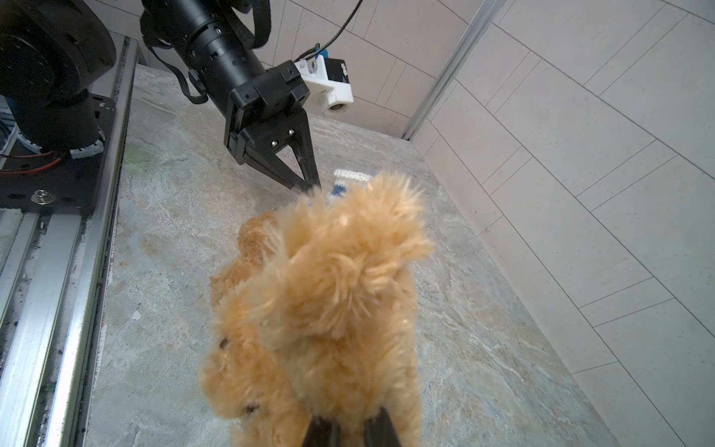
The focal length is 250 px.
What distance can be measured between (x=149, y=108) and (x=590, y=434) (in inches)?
34.91

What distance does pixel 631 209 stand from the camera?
0.451 meters

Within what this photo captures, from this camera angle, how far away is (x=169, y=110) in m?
0.420

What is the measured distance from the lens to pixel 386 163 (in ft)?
2.154

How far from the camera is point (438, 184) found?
728 mm

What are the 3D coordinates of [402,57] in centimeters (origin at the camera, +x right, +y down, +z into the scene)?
(15.7, -46.1, 67.8)

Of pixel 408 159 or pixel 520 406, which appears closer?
pixel 520 406

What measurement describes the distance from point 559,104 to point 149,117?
2.549ft

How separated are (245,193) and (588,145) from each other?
652 mm

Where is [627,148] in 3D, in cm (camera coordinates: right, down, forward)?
(50.9, -15.5, 45.4)

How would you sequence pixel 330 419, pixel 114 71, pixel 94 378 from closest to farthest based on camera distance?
pixel 330 419 → pixel 94 378 → pixel 114 71

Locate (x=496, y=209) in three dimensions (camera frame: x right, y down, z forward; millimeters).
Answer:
(387, -72, 640)

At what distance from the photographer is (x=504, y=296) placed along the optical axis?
549mm

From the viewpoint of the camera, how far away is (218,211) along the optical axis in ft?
1.147

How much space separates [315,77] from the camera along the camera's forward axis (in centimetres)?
26.0

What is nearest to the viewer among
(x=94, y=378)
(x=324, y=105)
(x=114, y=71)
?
(x=94, y=378)

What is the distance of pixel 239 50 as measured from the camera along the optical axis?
0.706ft

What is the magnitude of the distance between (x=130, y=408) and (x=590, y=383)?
730 millimetres

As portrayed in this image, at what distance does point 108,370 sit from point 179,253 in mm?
120

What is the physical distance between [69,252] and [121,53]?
400 millimetres

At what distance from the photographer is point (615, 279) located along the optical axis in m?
0.468

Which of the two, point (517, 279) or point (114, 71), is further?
point (517, 279)

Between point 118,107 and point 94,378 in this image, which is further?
point 118,107
